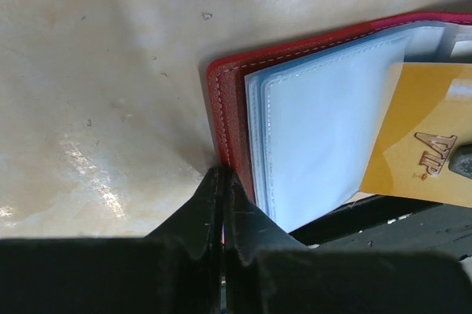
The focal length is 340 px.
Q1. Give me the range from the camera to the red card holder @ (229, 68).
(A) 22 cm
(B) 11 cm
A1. B

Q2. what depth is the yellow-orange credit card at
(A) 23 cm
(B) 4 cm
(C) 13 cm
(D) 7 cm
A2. C

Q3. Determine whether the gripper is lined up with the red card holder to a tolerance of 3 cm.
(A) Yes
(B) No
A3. B

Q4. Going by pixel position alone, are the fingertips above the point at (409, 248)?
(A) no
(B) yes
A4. B

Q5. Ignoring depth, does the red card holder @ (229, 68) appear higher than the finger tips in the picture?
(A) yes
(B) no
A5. A

